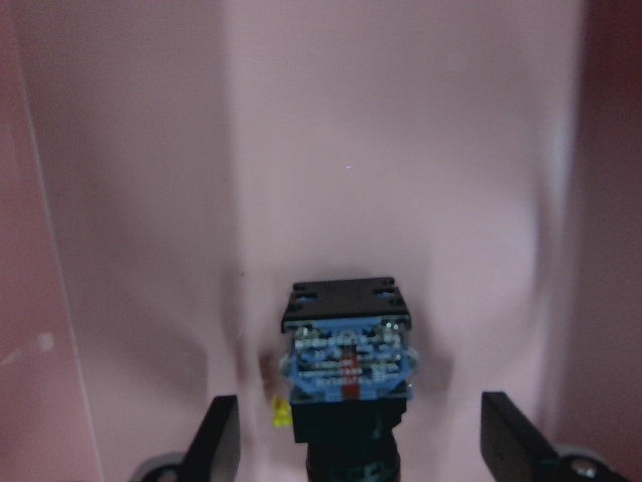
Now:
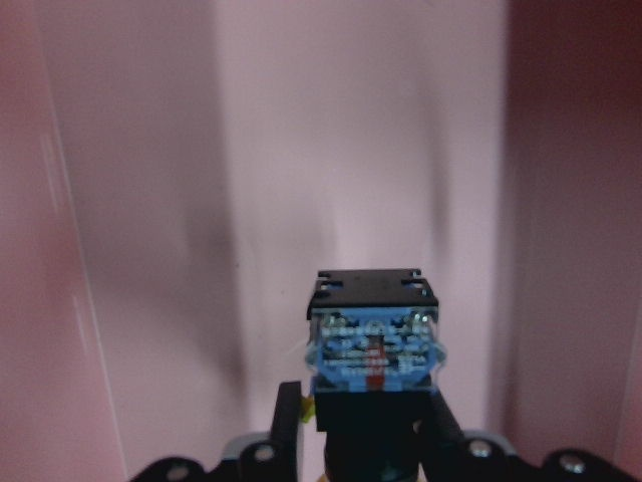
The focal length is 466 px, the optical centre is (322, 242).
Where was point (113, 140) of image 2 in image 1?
[77, 122]
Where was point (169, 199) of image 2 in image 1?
[147, 199]
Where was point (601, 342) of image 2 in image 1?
out of view
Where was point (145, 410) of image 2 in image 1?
[120, 451]
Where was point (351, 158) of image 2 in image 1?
[380, 151]
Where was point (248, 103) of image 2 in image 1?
[249, 78]
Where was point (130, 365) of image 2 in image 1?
[101, 398]
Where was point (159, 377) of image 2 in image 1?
[136, 413]
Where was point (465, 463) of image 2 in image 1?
on the gripper
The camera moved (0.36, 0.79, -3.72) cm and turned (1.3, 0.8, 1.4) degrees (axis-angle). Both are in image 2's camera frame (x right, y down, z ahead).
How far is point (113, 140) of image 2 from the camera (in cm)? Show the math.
Match in image 1: (77, 122)
Lens distortion: small
With the camera's turn undone = (77, 122) rotated by (-1.3, -0.8, -1.4) degrees = (67, 138)
Parallax in x = 67 - 113 = -46 px
Pixels from centre = 67 - 322 = -255 px
Depth = (focal length * move right - pixels from centre * move ahead) / parallax = (466 * 0.36 - (-255) * (-3.72)) / (-46) = (167.76 - 948.6) / (-46) = -780.84 / (-46) = 17.0 cm
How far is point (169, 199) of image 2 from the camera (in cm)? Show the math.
Match in image 1: (147, 199)
Lens distortion: small
With the camera's turn undone = (147, 199) rotated by (-1.3, -0.8, -1.4) degrees = (139, 214)
Parallax in x = 139 - 169 = -30 px
Pixels from centre = 139 - 322 = -183 px
Depth = (focal length * move right - pixels from centre * move ahead) / parallax = (466 * 0.36 - (-183) * (-3.72)) / (-30) = (167.76 - 680.76) / (-30) = -513 / (-30) = 17.1 cm
